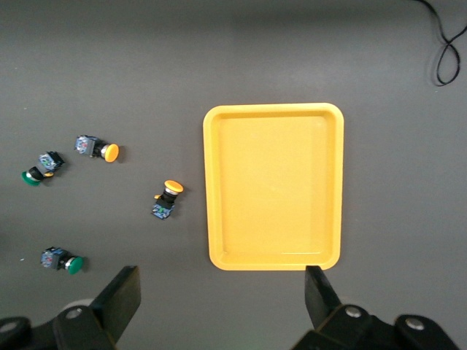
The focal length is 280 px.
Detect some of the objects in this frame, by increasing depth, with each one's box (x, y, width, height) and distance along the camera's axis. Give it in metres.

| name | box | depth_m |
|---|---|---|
| small toy figure | [21, 152, 44, 34] | 0.562 |
| small toy figure | [74, 135, 45, 28] | 0.562 |
| small toy figure | [152, 180, 31, 39] | 0.580 |
| yellow plastic tray | [204, 103, 140, 168] | 0.582 |
| small toy figure | [41, 246, 42, 29] | 0.595 |

